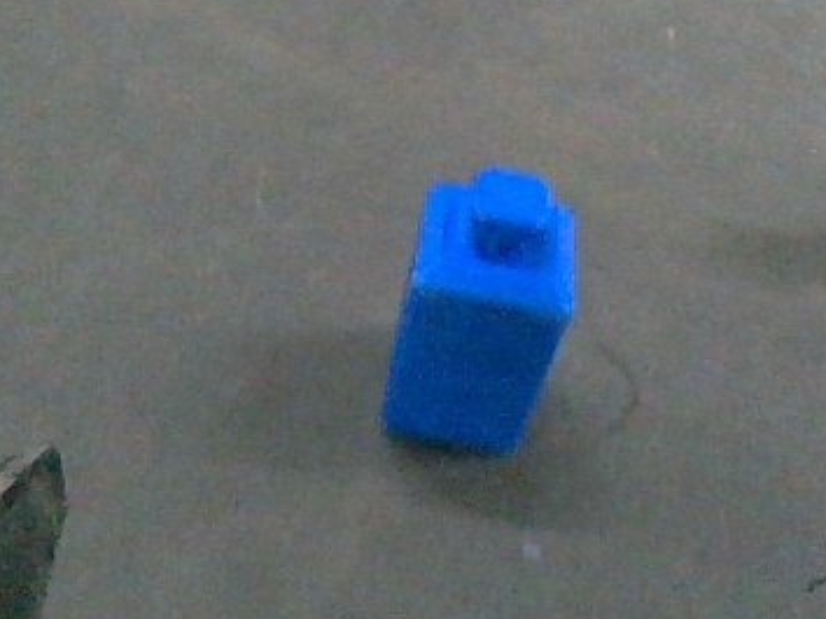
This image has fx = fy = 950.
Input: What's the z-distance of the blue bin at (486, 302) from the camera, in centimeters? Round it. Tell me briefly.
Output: The distance between the lens and the blue bin at (486, 302) is 27 cm.
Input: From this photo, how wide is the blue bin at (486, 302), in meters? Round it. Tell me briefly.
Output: The real-world width of the blue bin at (486, 302) is close to 0.05 m.
